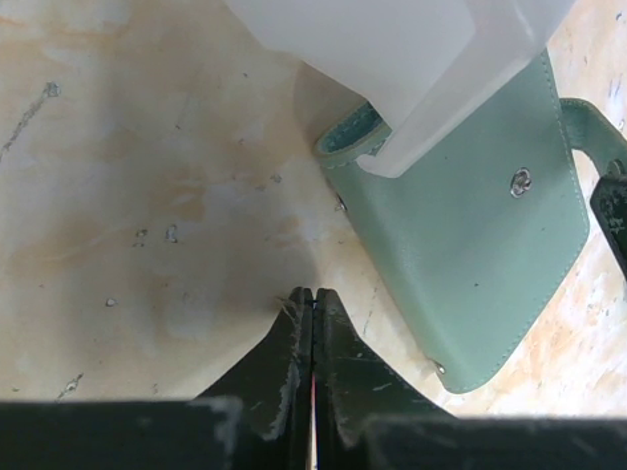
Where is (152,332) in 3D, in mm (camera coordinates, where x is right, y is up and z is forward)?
(-36, -22, 130)

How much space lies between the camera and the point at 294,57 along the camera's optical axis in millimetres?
131

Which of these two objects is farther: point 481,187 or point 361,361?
point 481,187

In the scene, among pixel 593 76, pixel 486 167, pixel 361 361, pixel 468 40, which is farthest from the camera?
pixel 593 76

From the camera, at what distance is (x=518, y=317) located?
0.612 ft

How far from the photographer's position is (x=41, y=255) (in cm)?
11.0

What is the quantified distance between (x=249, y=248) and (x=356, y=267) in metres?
0.037

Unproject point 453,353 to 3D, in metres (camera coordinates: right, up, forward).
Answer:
(0.043, -0.036, 0.175)

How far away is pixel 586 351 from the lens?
273 mm

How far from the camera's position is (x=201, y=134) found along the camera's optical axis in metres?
0.122

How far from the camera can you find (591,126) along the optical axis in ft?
0.567

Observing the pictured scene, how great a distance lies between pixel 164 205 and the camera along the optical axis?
12.2 cm

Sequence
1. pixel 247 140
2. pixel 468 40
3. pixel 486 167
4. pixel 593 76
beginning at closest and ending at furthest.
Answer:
pixel 468 40
pixel 247 140
pixel 486 167
pixel 593 76

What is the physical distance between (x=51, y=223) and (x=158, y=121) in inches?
1.14

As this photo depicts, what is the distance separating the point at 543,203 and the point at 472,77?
4.81 inches

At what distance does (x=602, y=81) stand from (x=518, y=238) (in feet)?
0.271

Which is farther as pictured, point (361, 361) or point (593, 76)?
point (593, 76)

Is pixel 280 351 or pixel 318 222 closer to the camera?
pixel 280 351

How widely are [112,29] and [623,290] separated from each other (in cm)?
26.5

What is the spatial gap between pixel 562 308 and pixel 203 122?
18.9cm

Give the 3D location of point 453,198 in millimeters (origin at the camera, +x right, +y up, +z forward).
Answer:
(38, 10, 154)

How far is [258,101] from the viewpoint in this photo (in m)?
0.128

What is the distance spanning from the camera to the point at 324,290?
6.05 inches
